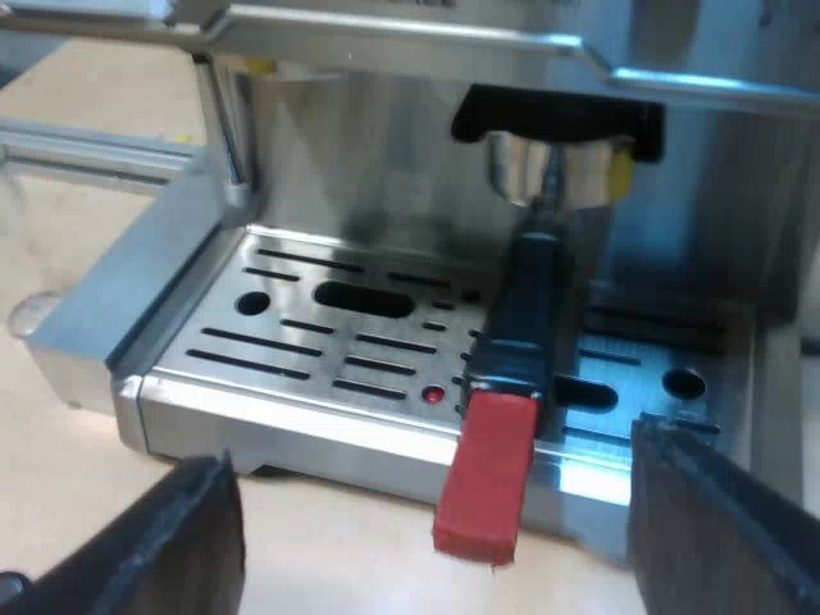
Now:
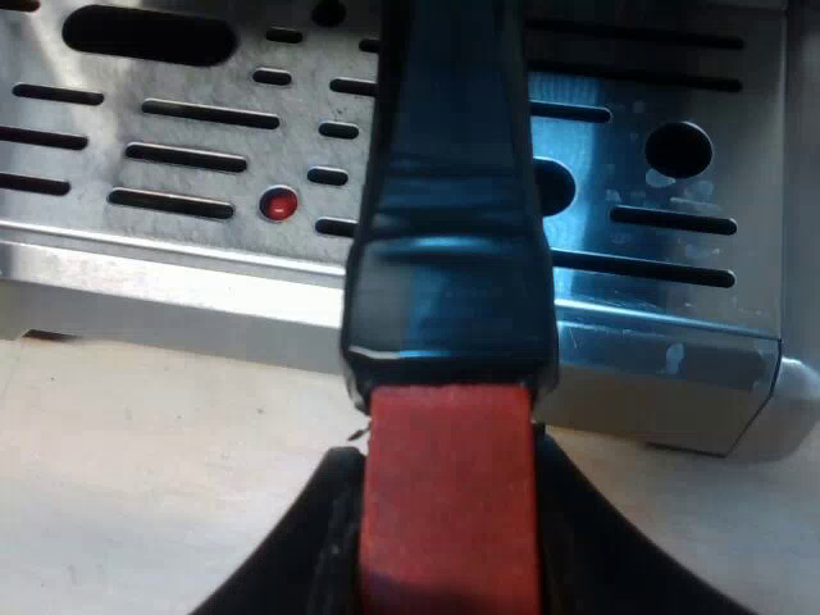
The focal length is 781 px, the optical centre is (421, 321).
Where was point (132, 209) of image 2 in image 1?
[346, 390]
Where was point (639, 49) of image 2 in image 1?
[660, 327]
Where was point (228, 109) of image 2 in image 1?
[407, 342]
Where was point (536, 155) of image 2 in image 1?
[593, 380]
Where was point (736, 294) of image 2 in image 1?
hidden
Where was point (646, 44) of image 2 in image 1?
[664, 325]
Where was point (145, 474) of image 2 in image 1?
[317, 573]
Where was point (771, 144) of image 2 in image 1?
[744, 386]
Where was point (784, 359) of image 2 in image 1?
hidden
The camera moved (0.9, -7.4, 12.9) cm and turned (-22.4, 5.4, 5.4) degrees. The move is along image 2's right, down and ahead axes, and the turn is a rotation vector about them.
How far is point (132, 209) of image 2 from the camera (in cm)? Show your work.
Same point in image 1: (346, 390)
Lens distortion: small
Corrected for the turn = (346, 390) rotated by (22.4, -5.4, -5.4) degrees = (257, 87)
Shift in x = 257 − 132 = 125 px
Pixels from centre = 257 − 421 = -164 px
Depth = (focal length × move right − pixels from centre × move ahead) / shift = (781 × 0.9 − (-164) × 12.9) / 125 = (702.9 − (-2115.6)) / 125 = 2818.5 / 125 = 22.5 cm
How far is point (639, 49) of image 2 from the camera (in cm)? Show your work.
Same point in image 1: (660, 327)
Lens distortion: small
Corrected for the turn = (660, 327) rotated by (22.4, -5.4, -5.4) degrees = (581, -11)
Shift in y = -11 − 49 = -60 px
Pixels from centre = -11 − 321 = -332 px
Depth = (focal length × move down − pixels from centre × move ahead) / shift = (781 × (-7.4) − (-332) × 12.9) / (-60) = (-5779.4 − (-4282.8)) / (-60) = -1496.6 / (-60) = 24.9 cm
